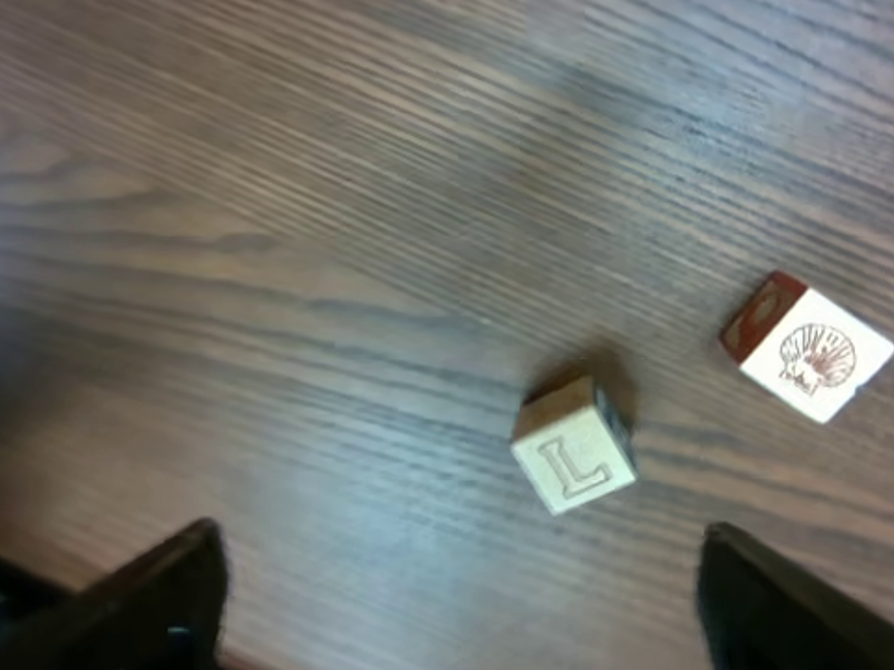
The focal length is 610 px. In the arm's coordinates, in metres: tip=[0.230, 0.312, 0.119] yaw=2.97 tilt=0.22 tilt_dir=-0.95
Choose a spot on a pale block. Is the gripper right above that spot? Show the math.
Pale block: at (570, 434)
Spot straight below the gripper: (518, 334)
Gap right in the image ≈ 0.019 m
Gap up in the image ≈ -0.022 m
Image right, in the arm's axes = (cos(yaw), sin(yaw)) = (cos(2.97), sin(2.97)) = (-0.985, 0.171)
Image up, in the arm's axes = (-sin(yaw), cos(yaw)) = (-0.171, -0.985)
Move = gap right × image right + gap up × image up = 0.019 × (-0.985, 0.171) + (-0.022) × (-0.171, -0.985) = (-0.015, 0.025) m
Goal = tip + move = (0.230, 0.312) + (-0.015, 0.025) = (0.215, 0.337) m
Distance to move = √((-0.015)² + 0.025²) = 0.029 m
Lined up (within 0.02 m)? 0.029 ≥ 0.02, so no
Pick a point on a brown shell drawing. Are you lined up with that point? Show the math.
Brown shell drawing: at (814, 350)
Spot straight below the gripper: (518, 334)
Gap right in the image ≈ 0.086 m
Gap up in the image ≈ 0.009 m, ignoring height (the point only appears below the landing spot because of the viewpoint)
Image right, in the arm's axes = (cos(yaw), sin(yaw)) = (cos(2.97), sin(2.97)) = (-0.985, 0.171)
Image up, in the arm's axes = (-sin(yaw), cos(yaw)) = (-0.171, -0.985)
Move = gap right × image right + gap up × image up = 0.086 × (-0.985, 0.171) + 0.009 × (-0.171, -0.985) = (-0.086, 0.006) m
Goal = tip + move = (0.230, 0.312) + (-0.086, 0.006) = (0.144, 0.318) m
Distance to move = √((-0.086)² + 0.006²) = 0.086 m
Lined up (within 0.02 m)? 0.086 ≥ 0.02, so no
